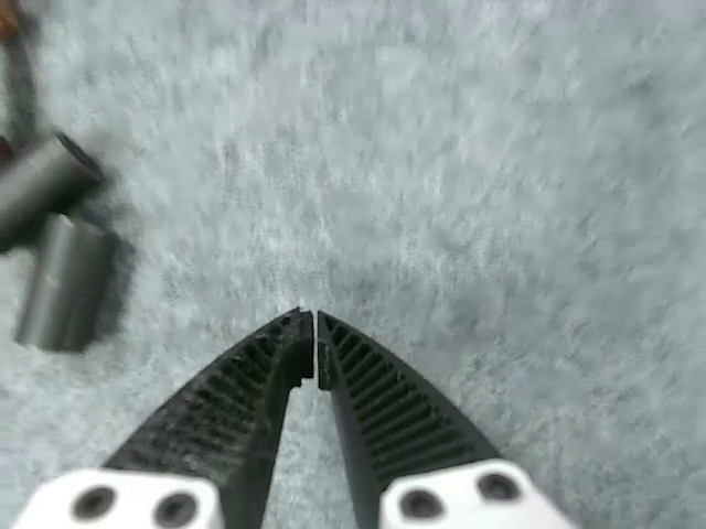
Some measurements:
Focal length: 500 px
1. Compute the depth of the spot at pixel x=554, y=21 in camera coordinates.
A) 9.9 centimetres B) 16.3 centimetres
B) 16.3 centimetres
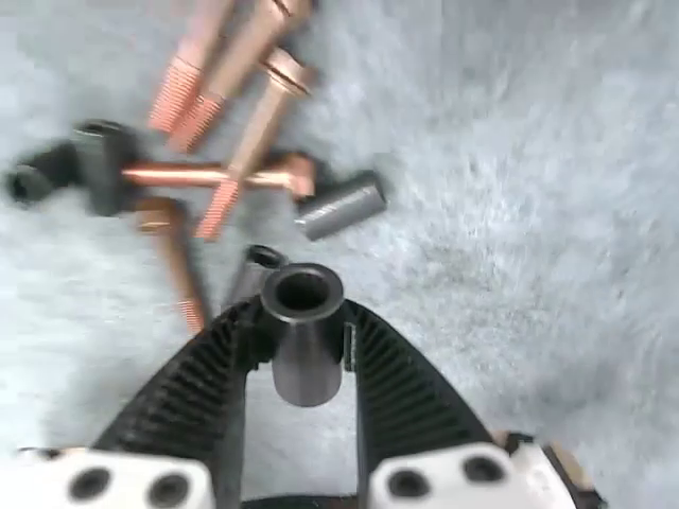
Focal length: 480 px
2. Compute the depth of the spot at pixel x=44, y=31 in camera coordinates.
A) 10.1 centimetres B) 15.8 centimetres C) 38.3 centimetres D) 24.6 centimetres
B) 15.8 centimetres
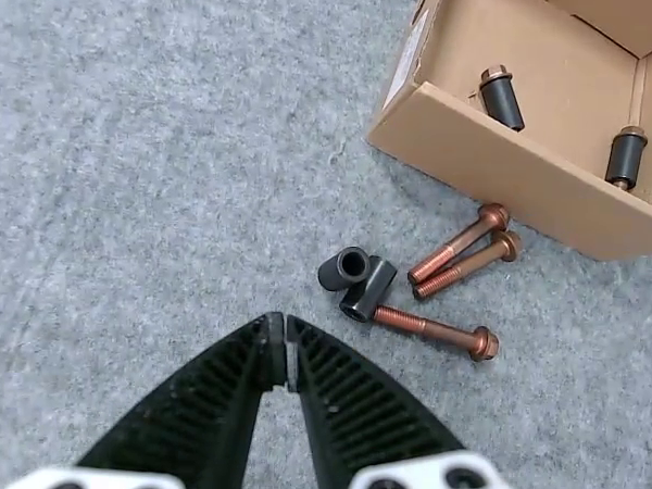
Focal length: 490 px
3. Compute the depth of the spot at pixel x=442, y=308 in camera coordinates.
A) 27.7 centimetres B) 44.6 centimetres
A) 27.7 centimetres
